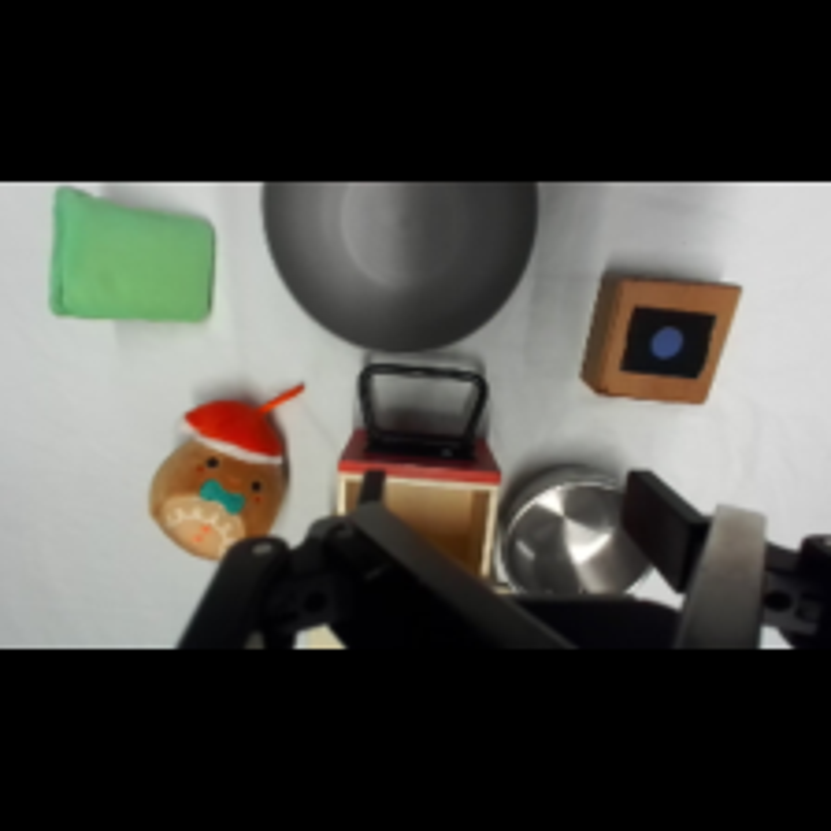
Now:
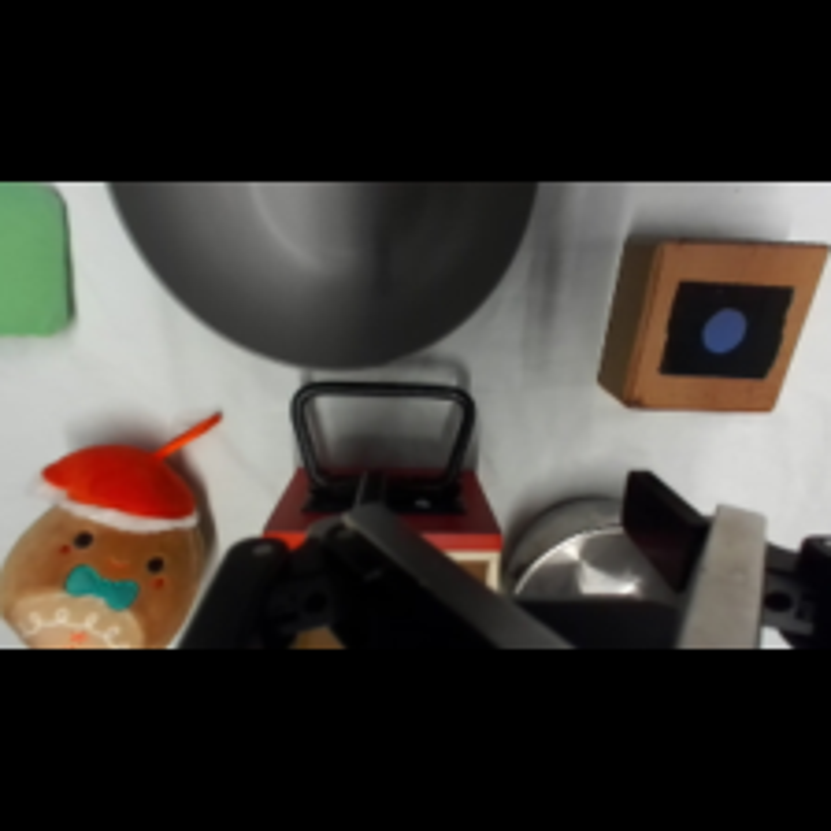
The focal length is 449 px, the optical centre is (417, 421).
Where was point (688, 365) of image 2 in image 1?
[640, 366]
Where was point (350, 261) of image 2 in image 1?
[405, 281]
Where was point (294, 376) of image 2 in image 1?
[360, 359]
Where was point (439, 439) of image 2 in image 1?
[460, 412]
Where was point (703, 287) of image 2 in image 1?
[650, 311]
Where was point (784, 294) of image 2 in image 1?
[709, 319]
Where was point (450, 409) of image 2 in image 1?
[470, 390]
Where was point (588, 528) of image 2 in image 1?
[567, 481]
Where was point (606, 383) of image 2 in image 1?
[586, 378]
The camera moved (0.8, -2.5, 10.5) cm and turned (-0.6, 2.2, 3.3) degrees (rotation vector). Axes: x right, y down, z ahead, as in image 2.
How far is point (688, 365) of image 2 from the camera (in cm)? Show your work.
Match in image 1: (640, 366)
Lens distortion: small
Without the rotation = (640, 366) rotated by (0.6, -2.2, -3.3) degrees = (616, 350)
Shift in x = 616 - 688 = -72 px
Pixels from centre = 616 - 417 = 199 px
Depth = (focal length * move right - pixels from centre * move ahead) / shift = (449 * 0.8 - 199 * 10.5) / (-72) = (359.2 - 2089.5) / (-72) = -1730.3 / (-72) = 24.0 cm
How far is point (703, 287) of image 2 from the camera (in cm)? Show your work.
Match in image 1: (650, 311)
Lens distortion: small
Without the rotation = (650, 311) rotated by (0.6, -2.2, -3.3) degrees = (622, 296)
Shift in x = 622 - 703 = -81 px
Pixels from centre = 622 - 417 = 205 px
Depth = (focal length * move right - pixels from centre * move ahead) / shift = (449 * 0.8 - 205 * 10.5) / (-81) = (359.2 - 2152.5) / (-81) = -1793.3 / (-81) = 22.1 cm
